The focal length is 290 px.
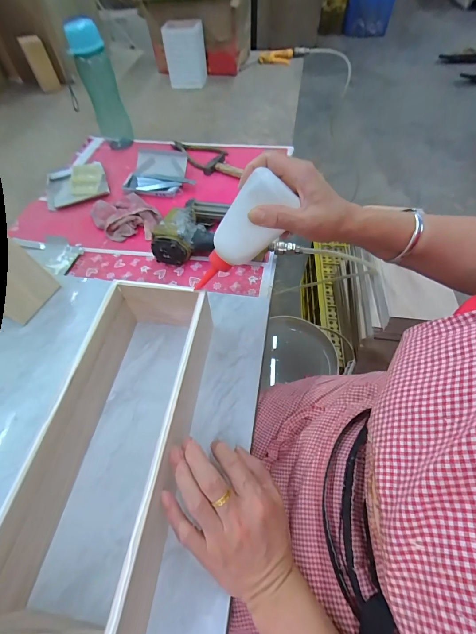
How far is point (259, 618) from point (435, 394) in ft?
0.81

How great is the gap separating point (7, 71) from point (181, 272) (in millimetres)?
1203

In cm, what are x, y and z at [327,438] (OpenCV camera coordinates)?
(10.8, 14.8, 35.7)

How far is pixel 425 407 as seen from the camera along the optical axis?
0.19 meters

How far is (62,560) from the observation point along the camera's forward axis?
0.966 ft

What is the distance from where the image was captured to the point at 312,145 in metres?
1.69

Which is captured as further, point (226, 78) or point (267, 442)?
point (226, 78)

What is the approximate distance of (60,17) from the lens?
985 millimetres

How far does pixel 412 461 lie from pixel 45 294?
0.53 m

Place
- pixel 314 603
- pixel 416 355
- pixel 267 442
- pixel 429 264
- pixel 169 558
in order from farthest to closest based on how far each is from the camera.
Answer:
pixel 267 442 → pixel 429 264 → pixel 169 558 → pixel 314 603 → pixel 416 355

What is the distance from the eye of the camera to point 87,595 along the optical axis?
0.923 ft

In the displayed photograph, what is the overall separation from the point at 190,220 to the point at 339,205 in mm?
299

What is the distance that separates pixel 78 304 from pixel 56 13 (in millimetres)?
1157

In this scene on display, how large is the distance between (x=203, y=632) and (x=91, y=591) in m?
0.11

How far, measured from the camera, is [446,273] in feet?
1.11

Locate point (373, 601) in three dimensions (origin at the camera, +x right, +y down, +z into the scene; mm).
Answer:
(117, 245, 253)

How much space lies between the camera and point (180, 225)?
1.649 ft

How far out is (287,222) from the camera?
0.30m

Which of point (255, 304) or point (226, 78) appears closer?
point (255, 304)

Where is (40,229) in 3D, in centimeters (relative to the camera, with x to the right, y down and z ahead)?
(-42.0, -18.6, 62.3)

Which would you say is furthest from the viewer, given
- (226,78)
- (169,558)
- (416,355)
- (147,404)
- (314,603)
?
(226,78)

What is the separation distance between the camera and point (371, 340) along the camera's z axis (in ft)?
2.07

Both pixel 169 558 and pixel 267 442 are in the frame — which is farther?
pixel 267 442
